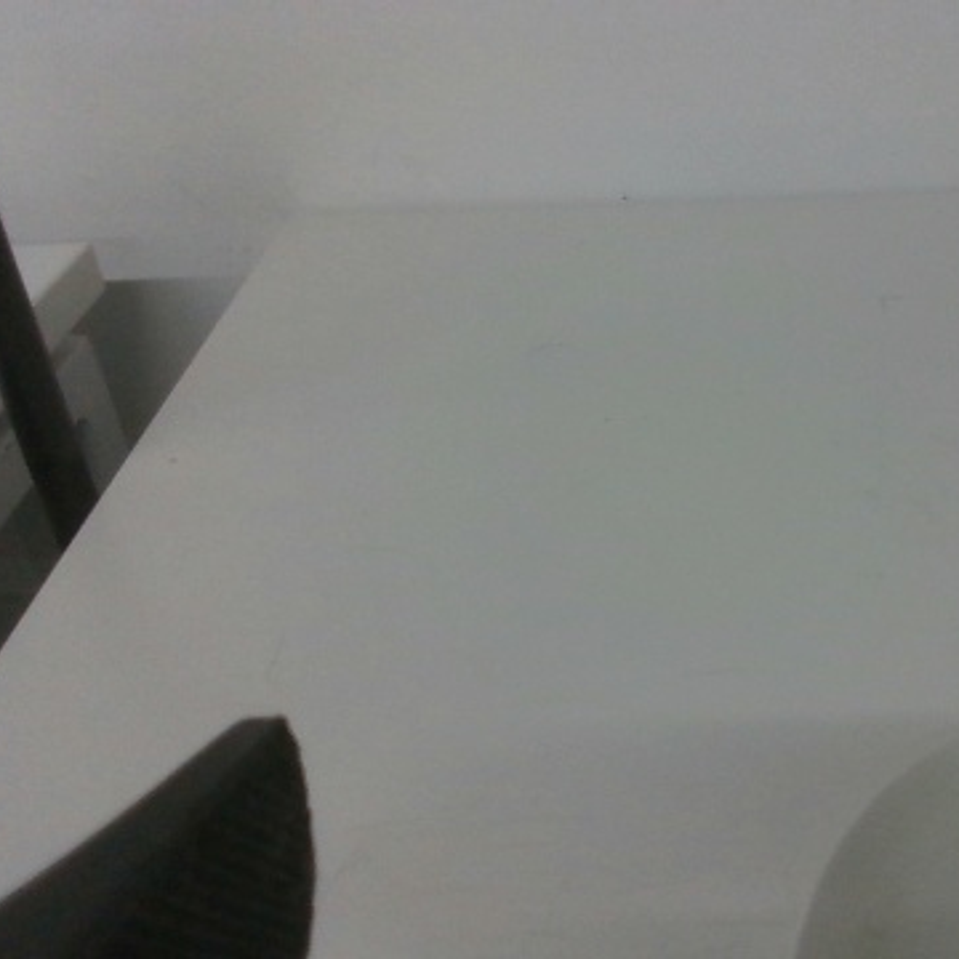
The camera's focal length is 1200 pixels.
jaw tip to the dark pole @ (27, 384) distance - 376 millimeters
